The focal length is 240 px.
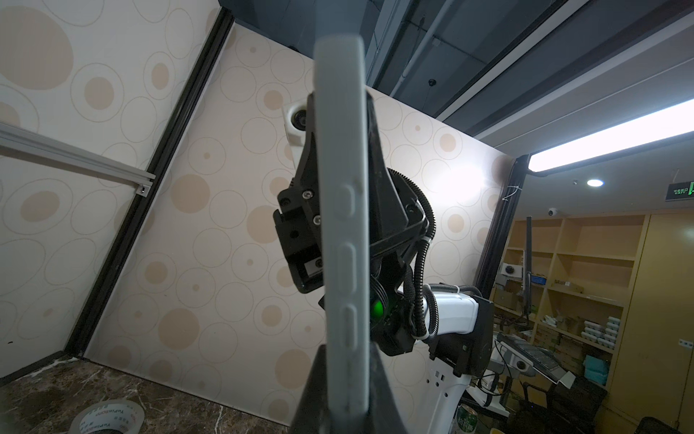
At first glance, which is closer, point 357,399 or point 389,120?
point 357,399

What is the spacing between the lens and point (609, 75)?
1553 mm

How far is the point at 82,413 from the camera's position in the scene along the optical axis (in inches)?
16.33

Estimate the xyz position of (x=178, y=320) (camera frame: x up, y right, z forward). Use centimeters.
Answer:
(-27.0, -45.9, 67.2)

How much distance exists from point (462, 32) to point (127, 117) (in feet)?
10.311

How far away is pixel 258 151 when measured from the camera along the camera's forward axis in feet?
2.382

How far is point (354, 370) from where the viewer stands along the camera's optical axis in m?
0.060

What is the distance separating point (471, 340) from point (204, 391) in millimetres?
706

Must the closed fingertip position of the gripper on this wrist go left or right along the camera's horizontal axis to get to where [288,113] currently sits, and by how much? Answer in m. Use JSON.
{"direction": "left", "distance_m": 0.047}

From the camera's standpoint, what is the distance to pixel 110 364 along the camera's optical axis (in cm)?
64.4

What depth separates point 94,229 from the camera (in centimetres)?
57.0

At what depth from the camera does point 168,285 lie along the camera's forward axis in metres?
0.674

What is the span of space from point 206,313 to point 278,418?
34.9cm

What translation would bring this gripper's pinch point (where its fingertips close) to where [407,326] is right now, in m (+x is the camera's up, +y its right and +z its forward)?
(-0.053, 0.064, 0.150)

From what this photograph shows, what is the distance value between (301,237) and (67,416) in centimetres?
64.5

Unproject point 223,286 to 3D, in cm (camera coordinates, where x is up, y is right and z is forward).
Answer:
(-18.6, -34.4, 69.3)

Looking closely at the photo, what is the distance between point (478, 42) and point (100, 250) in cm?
340.2

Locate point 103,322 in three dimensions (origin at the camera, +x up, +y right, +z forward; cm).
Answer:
(-26.4, -64.3, 64.8)

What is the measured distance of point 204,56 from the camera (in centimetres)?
69.9

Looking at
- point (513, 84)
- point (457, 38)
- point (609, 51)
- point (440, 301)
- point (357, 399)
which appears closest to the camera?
point (357, 399)

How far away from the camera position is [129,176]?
57.5 cm

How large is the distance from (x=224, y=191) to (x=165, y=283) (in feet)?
0.933

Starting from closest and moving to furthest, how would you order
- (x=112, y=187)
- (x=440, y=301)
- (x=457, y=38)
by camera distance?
(x=440, y=301) < (x=112, y=187) < (x=457, y=38)

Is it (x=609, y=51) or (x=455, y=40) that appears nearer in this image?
(x=609, y=51)

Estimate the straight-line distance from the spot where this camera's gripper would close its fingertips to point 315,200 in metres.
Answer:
0.091

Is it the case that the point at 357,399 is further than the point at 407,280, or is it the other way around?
the point at 407,280

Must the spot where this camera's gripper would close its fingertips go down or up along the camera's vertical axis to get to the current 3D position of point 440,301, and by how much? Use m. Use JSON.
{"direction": "down", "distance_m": 0.057}
